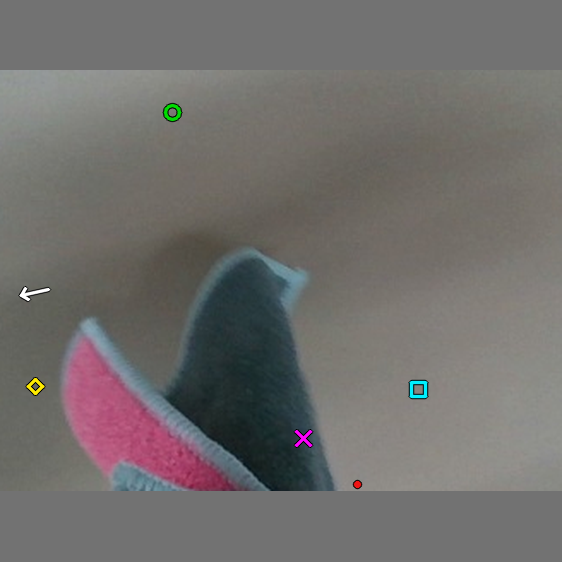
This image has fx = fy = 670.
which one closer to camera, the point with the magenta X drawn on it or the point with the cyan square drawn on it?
The point with the magenta X drawn on it
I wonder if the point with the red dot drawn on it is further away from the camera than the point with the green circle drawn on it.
Yep
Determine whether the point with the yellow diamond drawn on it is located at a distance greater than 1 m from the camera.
Nope
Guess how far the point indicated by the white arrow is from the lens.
0.458 m
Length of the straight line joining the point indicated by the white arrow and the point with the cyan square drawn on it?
0.333 m
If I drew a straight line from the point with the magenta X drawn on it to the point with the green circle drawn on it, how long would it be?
0.289 m
